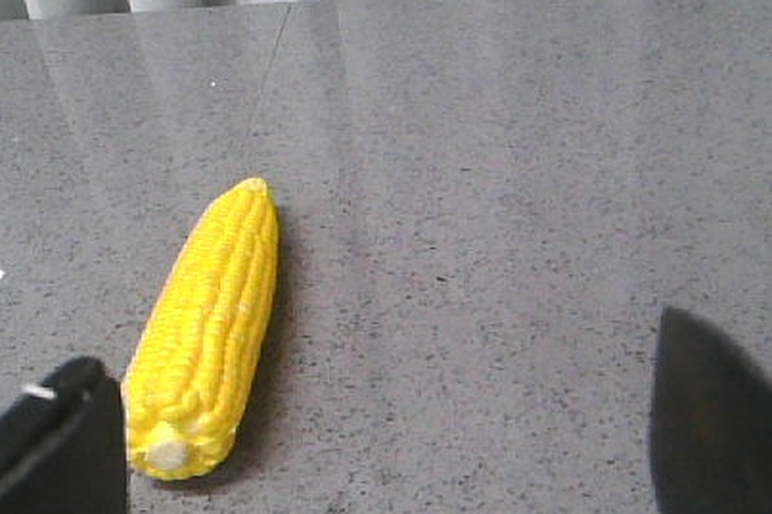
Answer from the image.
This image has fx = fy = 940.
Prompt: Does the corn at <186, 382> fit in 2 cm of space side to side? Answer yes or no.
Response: no

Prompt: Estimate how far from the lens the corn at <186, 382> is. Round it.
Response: approximately 35 cm

